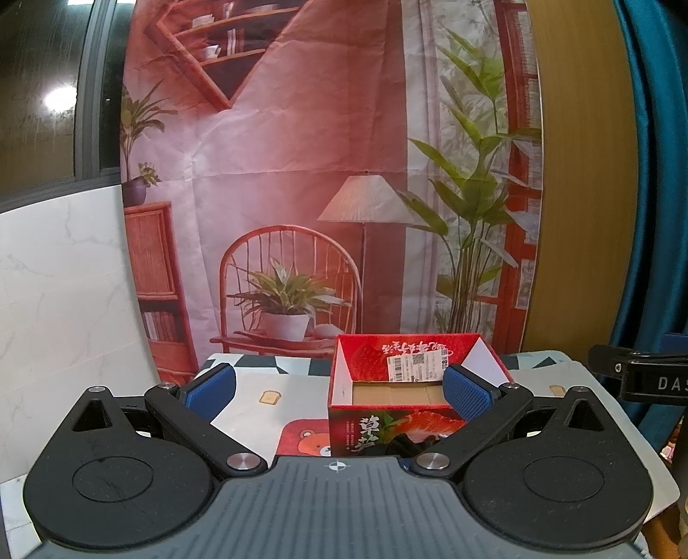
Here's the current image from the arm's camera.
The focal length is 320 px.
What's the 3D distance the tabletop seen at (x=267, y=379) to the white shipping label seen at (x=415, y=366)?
roughly 34.5 centimeters
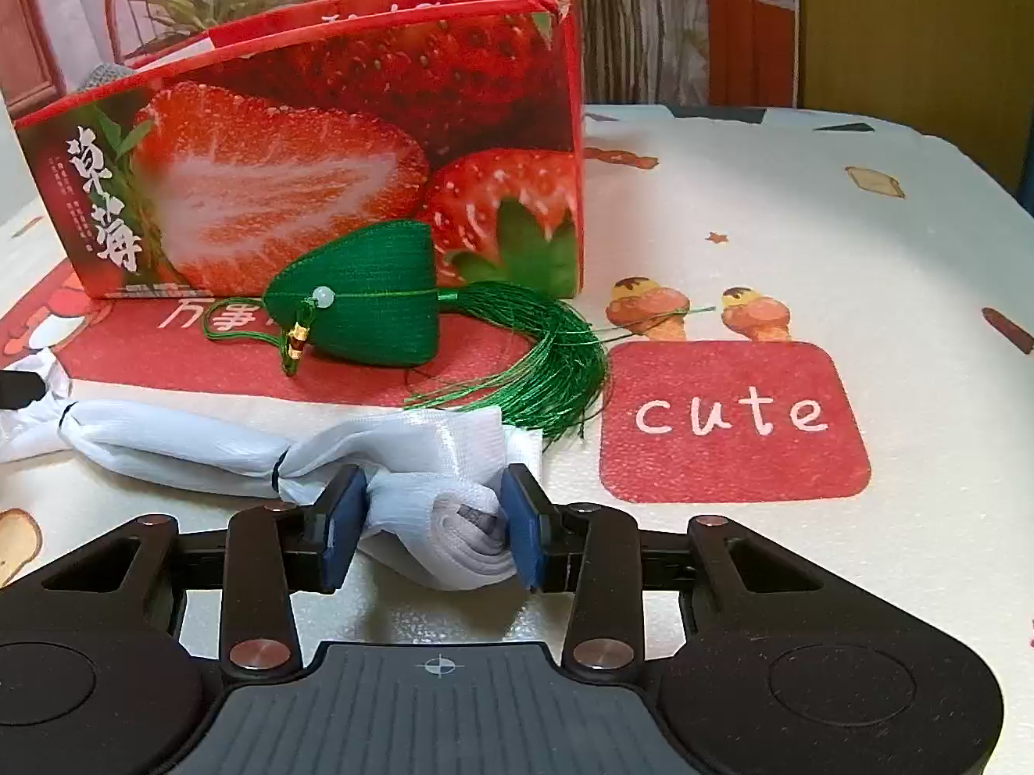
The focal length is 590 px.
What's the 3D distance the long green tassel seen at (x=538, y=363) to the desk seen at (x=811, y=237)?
roughly 18.5 centimeters
